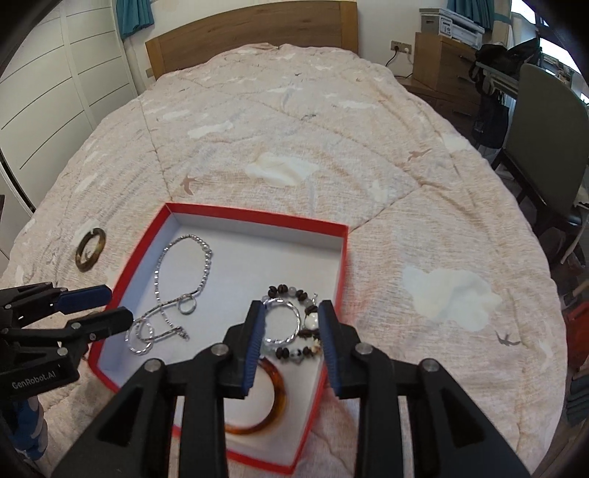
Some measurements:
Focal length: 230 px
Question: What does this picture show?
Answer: A robot's black grippers are poised over a red-rimmed tray of jewelry on a bed.

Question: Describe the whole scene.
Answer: A bedroom is seen from a robot's camera, with black gripper fingers reaching over a bed covered by a pale patterned quilt. On the bed is a white box lid with a red rim holding several pieces of jewelry, and another ring-shaped piece lies outside it. Behind are a wooden headboard, white paneled doors on the left, and a chair and furniture on the right.

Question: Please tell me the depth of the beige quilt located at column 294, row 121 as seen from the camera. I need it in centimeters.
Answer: Roughly 41.5 cm.

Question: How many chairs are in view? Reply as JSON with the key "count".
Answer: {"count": 1}

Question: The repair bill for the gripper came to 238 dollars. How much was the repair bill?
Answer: 238 dollars

